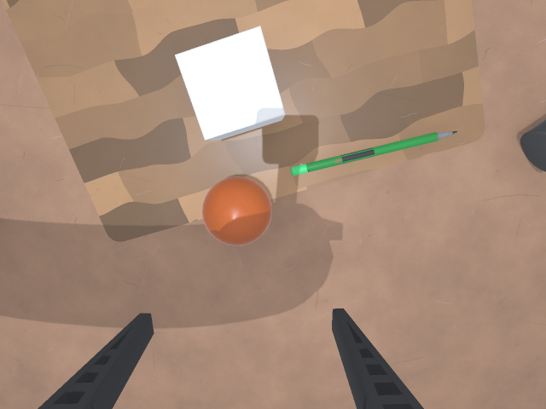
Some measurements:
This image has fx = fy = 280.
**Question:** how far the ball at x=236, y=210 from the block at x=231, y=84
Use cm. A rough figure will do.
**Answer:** about 8 cm

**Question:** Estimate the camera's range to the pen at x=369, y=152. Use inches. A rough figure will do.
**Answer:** about 9 in

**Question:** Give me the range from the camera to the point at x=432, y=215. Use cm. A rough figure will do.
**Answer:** about 26 cm

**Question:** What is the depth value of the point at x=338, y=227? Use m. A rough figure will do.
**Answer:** about 0.27 m

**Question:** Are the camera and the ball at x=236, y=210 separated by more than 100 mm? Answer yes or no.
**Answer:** yes

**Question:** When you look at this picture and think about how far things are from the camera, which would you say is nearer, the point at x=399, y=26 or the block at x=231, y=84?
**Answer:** the block at x=231, y=84

